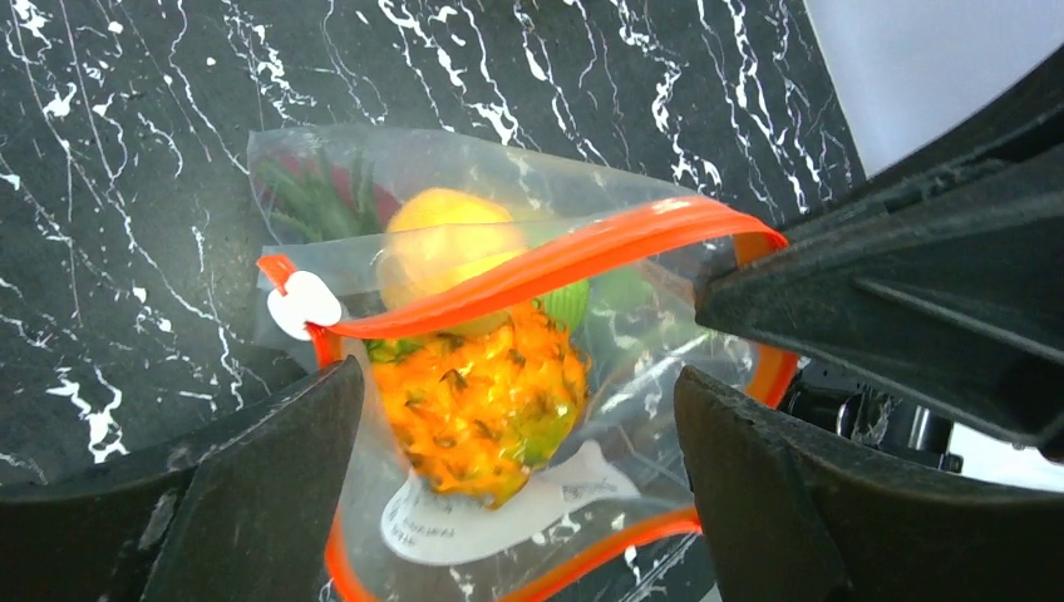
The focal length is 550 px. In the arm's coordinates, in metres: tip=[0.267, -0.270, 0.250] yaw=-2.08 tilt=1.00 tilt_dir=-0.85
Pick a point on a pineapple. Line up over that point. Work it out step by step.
Pineapple: at (482, 394)
Going straight down, the gripper lands at: (427, 359)
Offset right in the image ≈ 0.021 m
Offset up in the image ≈ -0.015 m
Image right, in the arm's axes = (cos(yaw), sin(yaw)) = (cos(-2.08), sin(-2.08)) = (-0.487, -0.873)
Image up, in the arm's axes = (-sin(yaw), cos(yaw)) = (0.873, -0.487)
Move = offset right × image right + offset up × image up = 0.021 × (-0.487, -0.873) + (-0.015) × (0.873, -0.487) = (-0.023, -0.011) m
Target = tip + move = (0.267, -0.270) + (-0.023, -0.011) = (0.244, -0.281) m
Distance to move = √((-0.023)² + (-0.011)²) = 0.025 m
Lined up to begin with (within 0.02 m)? 0.025 ≥ 0.02, so no
